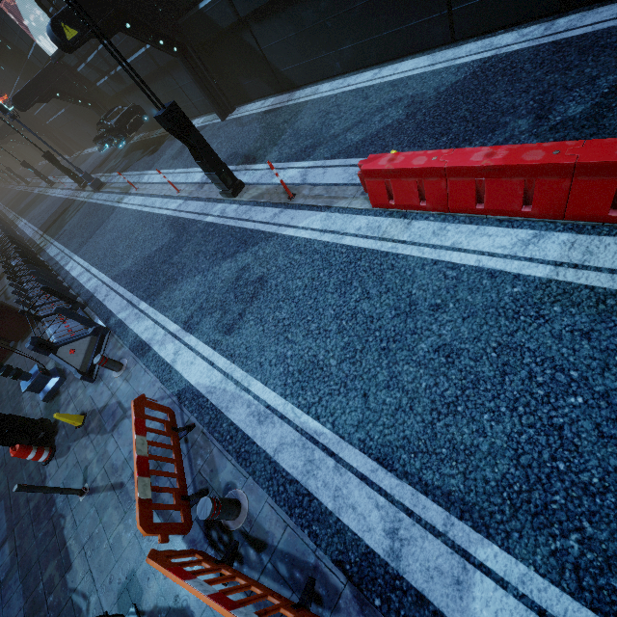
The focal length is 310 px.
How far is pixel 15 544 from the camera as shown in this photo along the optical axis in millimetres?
5754

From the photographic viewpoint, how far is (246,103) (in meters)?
12.5

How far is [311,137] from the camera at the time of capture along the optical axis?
827 centimetres

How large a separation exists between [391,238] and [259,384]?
10.5 feet

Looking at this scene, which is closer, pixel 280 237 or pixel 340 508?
pixel 340 508

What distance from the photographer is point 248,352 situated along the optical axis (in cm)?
536

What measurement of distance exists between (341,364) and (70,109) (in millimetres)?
30079

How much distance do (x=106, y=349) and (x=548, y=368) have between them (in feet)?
29.3

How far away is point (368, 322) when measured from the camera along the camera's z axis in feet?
14.7

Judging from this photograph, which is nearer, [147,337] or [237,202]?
[147,337]

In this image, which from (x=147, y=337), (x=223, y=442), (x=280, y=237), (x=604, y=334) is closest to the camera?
(x=604, y=334)

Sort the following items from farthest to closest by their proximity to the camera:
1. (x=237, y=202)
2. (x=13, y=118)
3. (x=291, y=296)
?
(x=13, y=118), (x=237, y=202), (x=291, y=296)

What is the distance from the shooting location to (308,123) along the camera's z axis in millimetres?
8805

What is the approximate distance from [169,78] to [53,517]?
1647 cm

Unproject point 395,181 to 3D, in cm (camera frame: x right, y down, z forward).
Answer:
(139, -201, 490)

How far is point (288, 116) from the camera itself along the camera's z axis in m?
9.77

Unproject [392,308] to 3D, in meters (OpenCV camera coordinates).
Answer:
(1.20, -0.01, 4.41)

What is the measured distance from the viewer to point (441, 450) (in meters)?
3.25

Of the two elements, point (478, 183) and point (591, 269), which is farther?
point (478, 183)

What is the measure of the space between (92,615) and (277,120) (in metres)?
12.0

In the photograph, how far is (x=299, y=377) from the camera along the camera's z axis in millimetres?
4578

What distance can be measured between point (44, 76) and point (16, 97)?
1928 millimetres

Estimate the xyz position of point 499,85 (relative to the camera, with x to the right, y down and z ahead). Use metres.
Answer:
(3.54, -4.12, 5.70)
